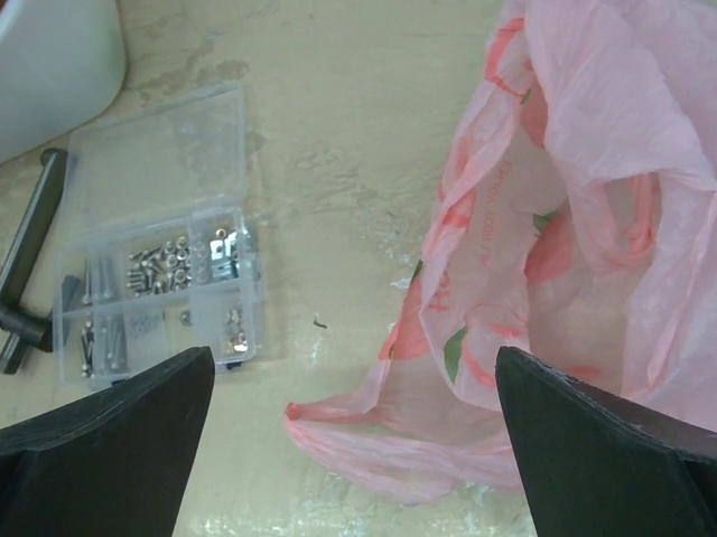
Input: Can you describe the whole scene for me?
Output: A crumpled pink plastic bag with red and green printing lies on the right of a pale, worn surface. On the left is an open clear case holding small metal hardware, with a dark metal tool beside it and part of a white rounded container above. Two black gripper fingers reach in from the bottom.
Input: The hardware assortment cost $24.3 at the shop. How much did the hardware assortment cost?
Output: $24.3
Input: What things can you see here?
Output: There is a pink plastic bag, a clear divided case of screws and nuts, a dark metal tool, part of a white container and two black gripper fingers.
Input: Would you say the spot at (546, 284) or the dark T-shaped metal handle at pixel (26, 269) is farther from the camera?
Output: The dark T-shaped metal handle at pixel (26, 269)
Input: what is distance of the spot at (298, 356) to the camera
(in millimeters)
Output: 424 mm
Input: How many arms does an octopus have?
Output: An octopus has eight arms.
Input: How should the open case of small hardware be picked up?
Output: Keep it level and support it from below so the loose pieces don't spill.
